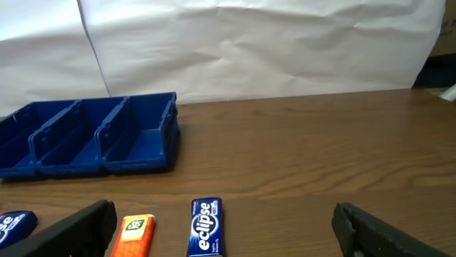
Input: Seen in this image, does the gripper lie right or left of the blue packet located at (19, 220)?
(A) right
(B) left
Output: A
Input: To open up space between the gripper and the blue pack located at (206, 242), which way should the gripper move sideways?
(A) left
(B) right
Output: B
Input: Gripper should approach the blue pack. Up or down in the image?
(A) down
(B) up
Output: A
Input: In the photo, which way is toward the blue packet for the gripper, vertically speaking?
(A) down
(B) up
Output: A
